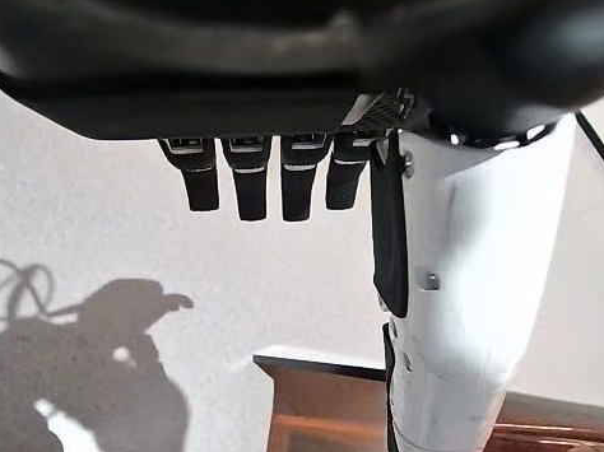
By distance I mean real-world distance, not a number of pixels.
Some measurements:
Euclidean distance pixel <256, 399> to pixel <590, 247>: 113.0 cm
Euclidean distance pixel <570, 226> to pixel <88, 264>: 126.9 cm
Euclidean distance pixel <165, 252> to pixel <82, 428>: 24.6 cm
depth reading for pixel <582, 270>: 117.4 cm
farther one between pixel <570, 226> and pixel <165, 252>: Pixel <570, 226>
